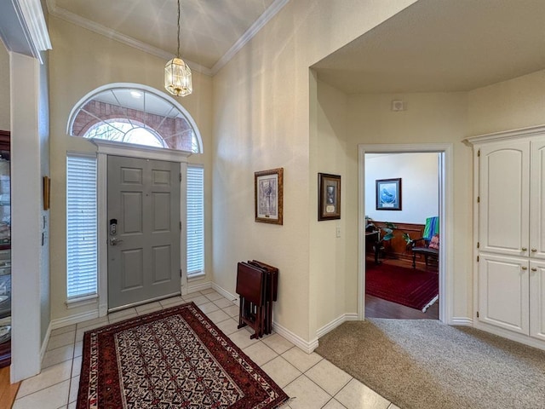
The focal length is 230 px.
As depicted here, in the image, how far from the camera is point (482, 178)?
2.47 meters

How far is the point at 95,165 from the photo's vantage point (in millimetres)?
2785

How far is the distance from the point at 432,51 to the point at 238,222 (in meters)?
2.65

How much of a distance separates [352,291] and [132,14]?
13.4ft

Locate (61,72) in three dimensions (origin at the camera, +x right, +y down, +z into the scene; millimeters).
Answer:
(-2368, -1488, 2576)

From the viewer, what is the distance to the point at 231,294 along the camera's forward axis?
10.8 feet

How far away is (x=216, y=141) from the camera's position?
3.61 metres

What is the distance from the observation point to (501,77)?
7.58 feet

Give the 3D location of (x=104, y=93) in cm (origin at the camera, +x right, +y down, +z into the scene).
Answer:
(-215, -142, 293)

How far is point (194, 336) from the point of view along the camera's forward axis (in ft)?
7.73

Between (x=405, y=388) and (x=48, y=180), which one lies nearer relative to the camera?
(x=405, y=388)

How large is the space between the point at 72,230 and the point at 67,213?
204 mm

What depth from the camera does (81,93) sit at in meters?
2.69

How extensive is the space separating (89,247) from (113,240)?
245mm

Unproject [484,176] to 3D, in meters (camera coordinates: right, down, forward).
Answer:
(2.28, -0.30, 2.46)

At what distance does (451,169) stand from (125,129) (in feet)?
13.4

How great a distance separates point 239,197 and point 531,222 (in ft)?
10.2

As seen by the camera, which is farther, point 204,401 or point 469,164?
point 469,164

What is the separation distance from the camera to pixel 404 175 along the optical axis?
18.3ft

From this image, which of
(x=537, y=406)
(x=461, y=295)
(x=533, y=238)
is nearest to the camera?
(x=537, y=406)

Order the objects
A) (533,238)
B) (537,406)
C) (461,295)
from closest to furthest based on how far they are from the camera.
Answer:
1. (537,406)
2. (533,238)
3. (461,295)

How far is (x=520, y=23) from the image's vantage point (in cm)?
159

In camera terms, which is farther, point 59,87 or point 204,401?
point 59,87
